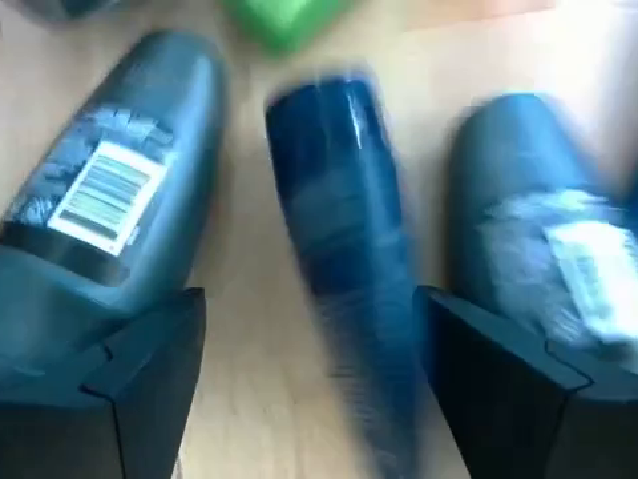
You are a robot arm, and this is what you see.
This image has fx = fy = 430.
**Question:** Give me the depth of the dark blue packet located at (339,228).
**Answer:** 9.1 centimeters

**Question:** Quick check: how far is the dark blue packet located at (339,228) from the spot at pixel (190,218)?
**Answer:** 3.4 centimeters

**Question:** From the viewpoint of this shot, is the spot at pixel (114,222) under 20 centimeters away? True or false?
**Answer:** true

